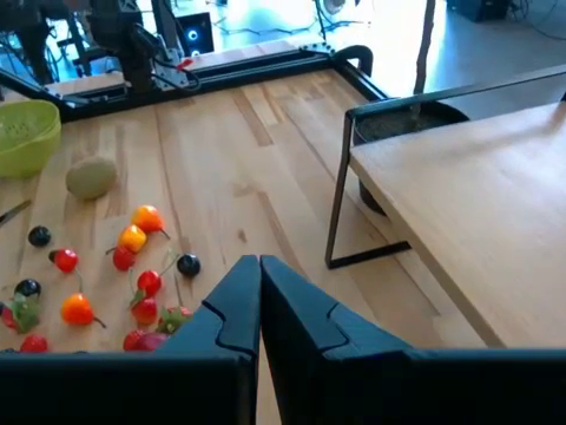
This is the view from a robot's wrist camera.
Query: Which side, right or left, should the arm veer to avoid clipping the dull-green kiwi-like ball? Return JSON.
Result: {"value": "right"}
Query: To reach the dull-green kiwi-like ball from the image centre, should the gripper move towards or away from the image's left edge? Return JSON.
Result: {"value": "towards"}
